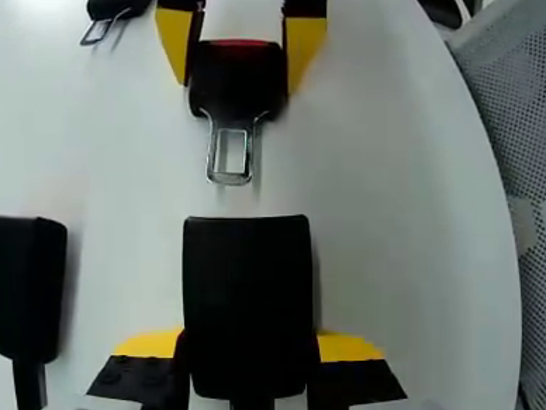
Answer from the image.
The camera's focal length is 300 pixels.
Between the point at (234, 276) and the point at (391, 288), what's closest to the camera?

It looks like the point at (234, 276) is nearer.

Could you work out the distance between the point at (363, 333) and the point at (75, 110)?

Best guess: 0.211 meters.

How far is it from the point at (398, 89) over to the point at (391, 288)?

Around 0.127 meters, point to point.

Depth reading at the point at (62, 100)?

That's 0.155 meters.

